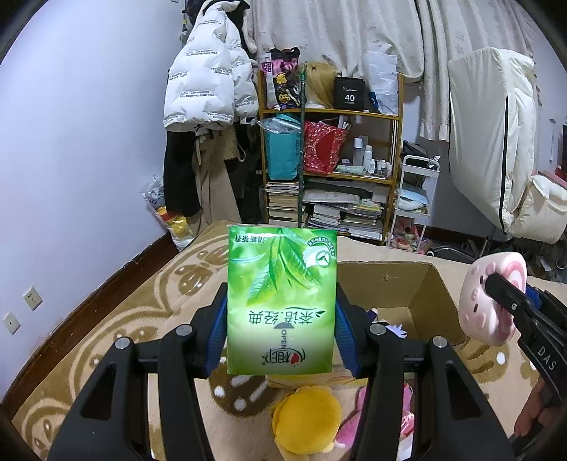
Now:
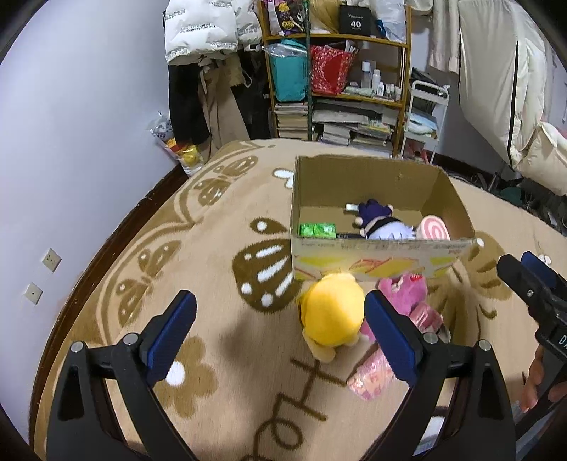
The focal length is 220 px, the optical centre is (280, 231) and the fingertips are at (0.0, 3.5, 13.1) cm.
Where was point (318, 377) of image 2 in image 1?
out of view
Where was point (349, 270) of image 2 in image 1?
[326, 383]
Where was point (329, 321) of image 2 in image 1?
[303, 431]
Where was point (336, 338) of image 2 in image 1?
[310, 447]
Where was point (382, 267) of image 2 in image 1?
[362, 379]
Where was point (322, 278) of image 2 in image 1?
[297, 389]
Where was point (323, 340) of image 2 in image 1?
[296, 448]
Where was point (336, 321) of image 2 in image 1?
[309, 432]
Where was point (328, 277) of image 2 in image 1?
[303, 389]
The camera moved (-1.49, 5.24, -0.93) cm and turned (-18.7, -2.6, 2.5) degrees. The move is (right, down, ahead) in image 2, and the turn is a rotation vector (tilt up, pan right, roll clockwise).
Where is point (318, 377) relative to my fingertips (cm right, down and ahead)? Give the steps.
Match in image 1: out of view, so can't triangulate
Depth by eye ≈ 21.8 cm
Right of the camera ≈ 4.5 cm
Down from the camera ≈ 17.5 cm
Offset = (right, down, depth) − fingertips = (4.5, 17.5, 21.8) − (0.0, 3.5, 13.1) = (4.5, 14.0, 8.7) cm
Would the fingertips close on that exact spot? no
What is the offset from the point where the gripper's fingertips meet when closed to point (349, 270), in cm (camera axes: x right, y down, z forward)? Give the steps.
Match in image 1: (326, 383)
Lens distortion: too large to triangulate
Depth by eye ≈ 26.7 cm
Right of the camera ≈ 8.9 cm
Down from the camera ≈ 4.9 cm
Offset = (right, down, depth) − fingertips = (8.9, 4.9, 26.7) − (0.0, 3.5, 13.1) = (8.9, 1.4, 13.6) cm
Would the fingertips close on that exact spot? no
